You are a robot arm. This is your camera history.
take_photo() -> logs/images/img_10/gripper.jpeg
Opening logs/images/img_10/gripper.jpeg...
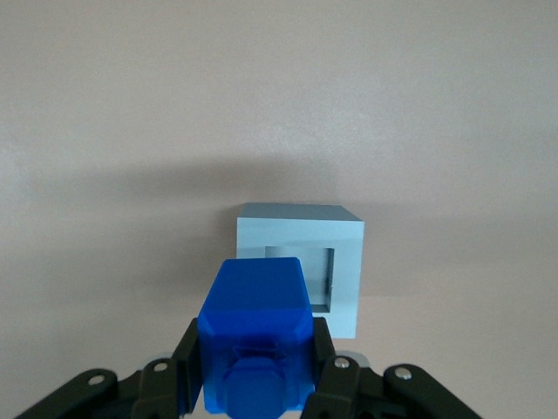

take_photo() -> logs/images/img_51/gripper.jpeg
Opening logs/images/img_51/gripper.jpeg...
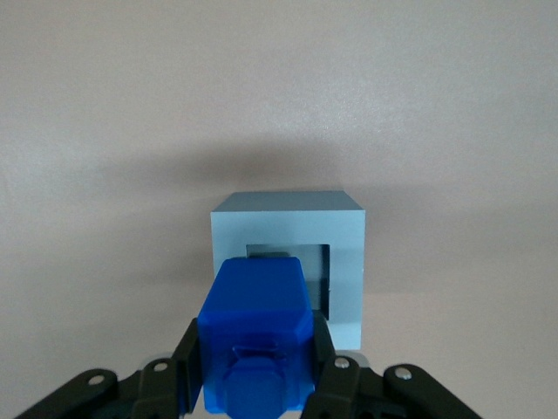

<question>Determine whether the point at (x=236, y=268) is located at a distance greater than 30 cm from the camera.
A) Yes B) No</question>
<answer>B</answer>
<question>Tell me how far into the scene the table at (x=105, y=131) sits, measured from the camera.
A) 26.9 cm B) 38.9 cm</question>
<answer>A</answer>
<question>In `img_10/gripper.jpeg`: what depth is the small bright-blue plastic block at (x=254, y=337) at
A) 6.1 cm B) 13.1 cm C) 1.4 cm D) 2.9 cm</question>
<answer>B</answer>
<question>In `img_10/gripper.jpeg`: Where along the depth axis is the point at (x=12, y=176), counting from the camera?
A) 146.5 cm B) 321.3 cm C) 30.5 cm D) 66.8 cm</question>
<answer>C</answer>
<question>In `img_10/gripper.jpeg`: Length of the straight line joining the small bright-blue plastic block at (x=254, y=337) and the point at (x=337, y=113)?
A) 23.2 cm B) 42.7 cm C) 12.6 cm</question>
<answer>A</answer>
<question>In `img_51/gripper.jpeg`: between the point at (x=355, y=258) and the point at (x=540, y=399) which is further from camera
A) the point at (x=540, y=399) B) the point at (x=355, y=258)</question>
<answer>A</answer>
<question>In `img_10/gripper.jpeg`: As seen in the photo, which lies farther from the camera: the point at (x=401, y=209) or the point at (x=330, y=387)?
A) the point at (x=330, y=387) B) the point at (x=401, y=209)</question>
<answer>B</answer>
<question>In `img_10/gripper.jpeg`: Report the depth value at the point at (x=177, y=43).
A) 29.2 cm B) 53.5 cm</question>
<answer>A</answer>
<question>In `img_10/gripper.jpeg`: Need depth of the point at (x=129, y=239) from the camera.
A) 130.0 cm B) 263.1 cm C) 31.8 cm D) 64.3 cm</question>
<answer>C</answer>
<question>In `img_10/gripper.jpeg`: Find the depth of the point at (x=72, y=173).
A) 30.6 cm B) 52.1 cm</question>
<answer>A</answer>
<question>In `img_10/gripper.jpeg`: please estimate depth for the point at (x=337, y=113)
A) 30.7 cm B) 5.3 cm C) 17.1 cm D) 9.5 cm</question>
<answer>A</answer>
